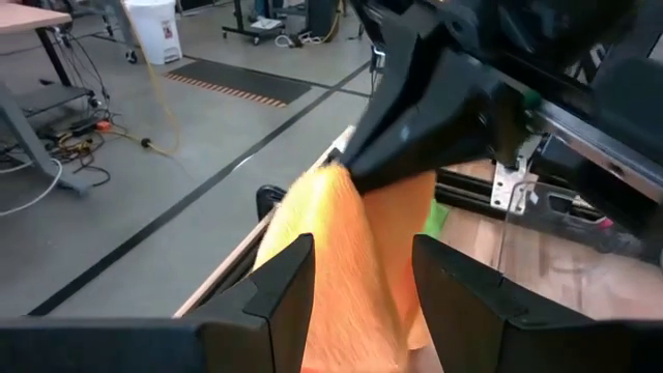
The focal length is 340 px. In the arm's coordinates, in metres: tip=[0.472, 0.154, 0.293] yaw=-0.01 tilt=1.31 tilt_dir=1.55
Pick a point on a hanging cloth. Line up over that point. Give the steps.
Hanging cloth: at (352, 260)
Where the gripper would land: (360, 297)
Offset right in the picture: about -0.003 m
Offset up in the picture: about 0.013 m
Picture right, in the arm's axes = (cos(yaw), sin(yaw)) = (cos(-0.01), sin(-0.01)) = (1.000, -0.010)
Picture up, in the arm's axes = (-sin(yaw), cos(yaw)) = (0.010, 1.000)
Move = offset right * picture right + offset up * picture up = -0.003 * (1.000, -0.010) + 0.013 * (0.010, 1.000) = (-0.003, 0.013) m
Goal = tip + move = (0.472, 0.154) + (-0.003, 0.013) = (0.469, 0.167) m
Distance to move = sqrt((-0.003)^2 + 0.013^2) = 0.013 m
Lined up to begin with (within 0.02 m)? 0.013 < 0.02, so yes
